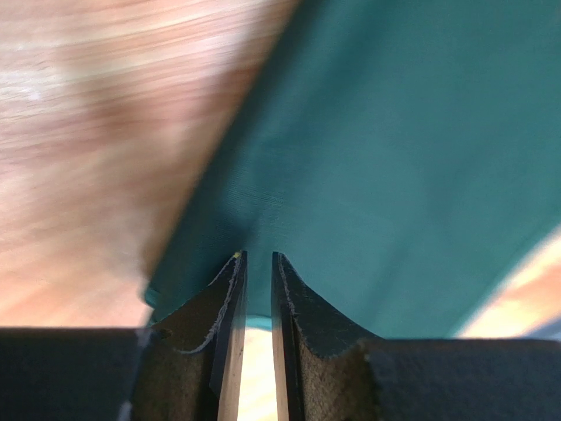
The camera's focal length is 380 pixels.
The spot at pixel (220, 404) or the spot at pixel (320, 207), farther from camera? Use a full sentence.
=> Between the spot at pixel (220, 404) and the spot at pixel (320, 207), the object deeper in the scene is the spot at pixel (320, 207).
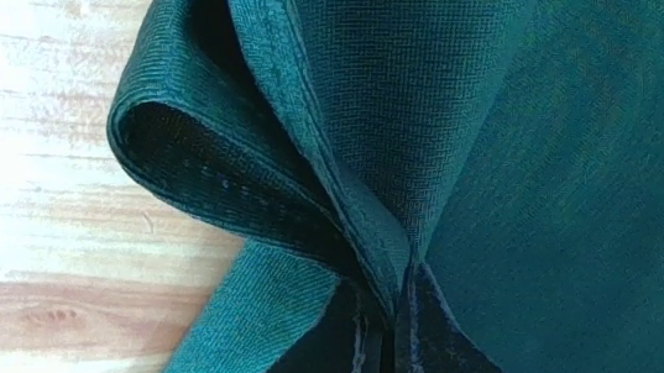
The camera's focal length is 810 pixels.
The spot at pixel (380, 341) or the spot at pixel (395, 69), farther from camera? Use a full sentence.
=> Between the spot at pixel (380, 341) and the spot at pixel (395, 69), the object deeper in the scene is the spot at pixel (395, 69).
